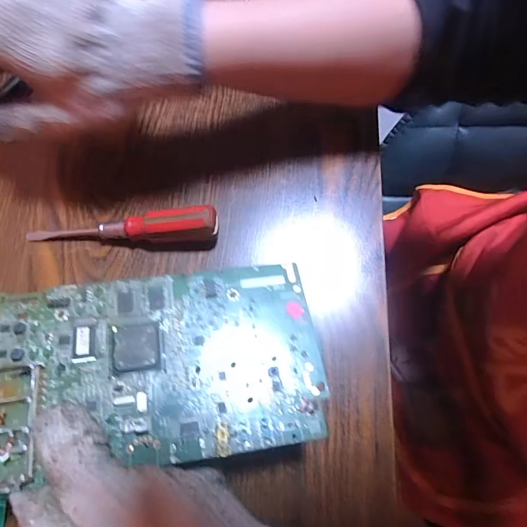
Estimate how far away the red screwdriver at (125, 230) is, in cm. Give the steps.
Edge pixels: (27, 233), (219, 224)
Actual size parallel to the image plane ≈ 13.6 cm
Size in the image = √((219 - 27)² + (233 - 224)²) = 192 px
Focal length ≈ 380 px
Depth = focal length × actual size / size in the image = 380 × 13.6 / 192 = 26.9 cm
